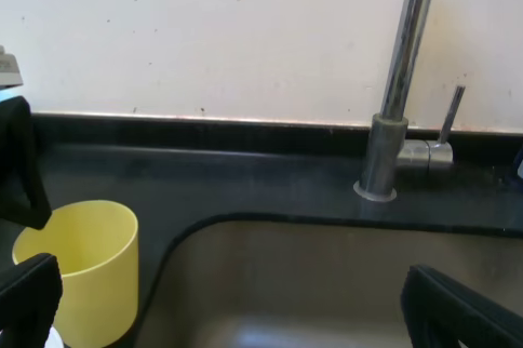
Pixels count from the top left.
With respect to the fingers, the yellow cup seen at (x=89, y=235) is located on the left.
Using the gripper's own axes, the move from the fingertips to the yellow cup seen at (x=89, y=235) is 0.11 metres to the left, 0.10 metres down and 0.13 metres forward.
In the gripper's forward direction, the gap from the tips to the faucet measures 0.27 metres.
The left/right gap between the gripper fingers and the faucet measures 0.17 metres to the right.
